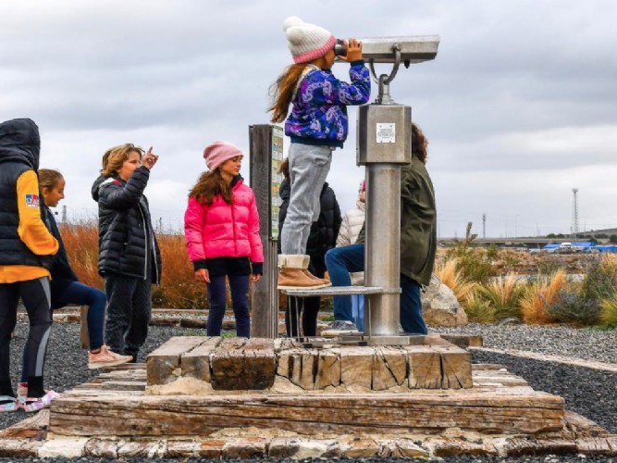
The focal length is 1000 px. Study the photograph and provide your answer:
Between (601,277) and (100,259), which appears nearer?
(100,259)

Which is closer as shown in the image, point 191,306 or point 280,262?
point 280,262

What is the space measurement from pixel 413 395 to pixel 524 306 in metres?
9.86

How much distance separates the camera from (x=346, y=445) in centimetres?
450

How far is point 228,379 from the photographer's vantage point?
4.72 metres

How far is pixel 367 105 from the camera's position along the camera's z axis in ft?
17.2

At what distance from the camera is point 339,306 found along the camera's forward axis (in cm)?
723

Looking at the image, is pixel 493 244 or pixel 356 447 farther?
pixel 493 244

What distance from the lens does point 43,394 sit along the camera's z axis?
5894 mm

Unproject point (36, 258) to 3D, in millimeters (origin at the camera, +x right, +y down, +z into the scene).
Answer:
(-1551, 156, 5653)

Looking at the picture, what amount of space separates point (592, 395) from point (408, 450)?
2614mm

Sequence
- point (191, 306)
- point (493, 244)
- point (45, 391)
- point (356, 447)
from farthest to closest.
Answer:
point (493, 244) > point (191, 306) > point (45, 391) > point (356, 447)

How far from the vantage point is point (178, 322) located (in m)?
11.9

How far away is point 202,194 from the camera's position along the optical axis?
6.89 metres

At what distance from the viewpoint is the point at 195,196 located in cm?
692

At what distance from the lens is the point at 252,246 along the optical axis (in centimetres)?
713

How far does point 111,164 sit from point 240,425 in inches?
114

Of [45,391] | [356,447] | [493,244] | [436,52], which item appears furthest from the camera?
[493,244]

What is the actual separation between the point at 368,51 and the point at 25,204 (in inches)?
81.9

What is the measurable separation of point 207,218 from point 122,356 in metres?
1.12

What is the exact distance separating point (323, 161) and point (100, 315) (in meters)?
2.03

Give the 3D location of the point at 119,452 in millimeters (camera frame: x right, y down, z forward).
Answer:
(-843, 985, 4433)

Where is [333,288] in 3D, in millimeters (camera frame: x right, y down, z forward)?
(128, 291, 5100)
